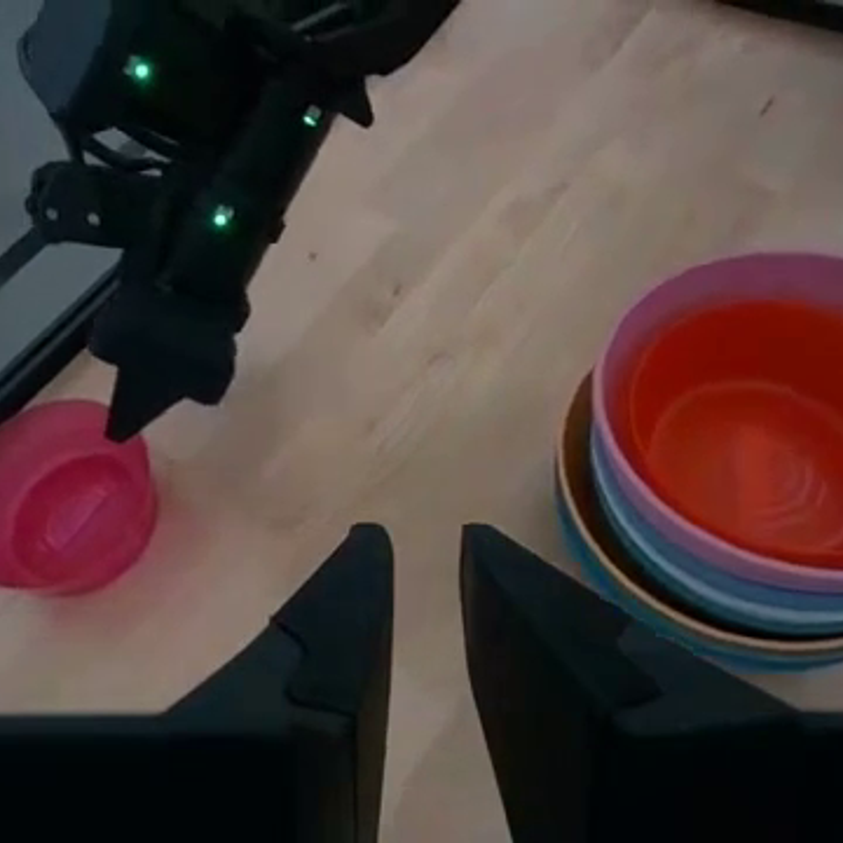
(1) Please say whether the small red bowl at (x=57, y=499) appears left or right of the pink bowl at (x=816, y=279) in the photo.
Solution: left
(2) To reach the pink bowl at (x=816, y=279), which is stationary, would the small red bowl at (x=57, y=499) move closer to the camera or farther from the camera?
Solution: closer
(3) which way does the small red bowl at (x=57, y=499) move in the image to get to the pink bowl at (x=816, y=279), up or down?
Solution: up
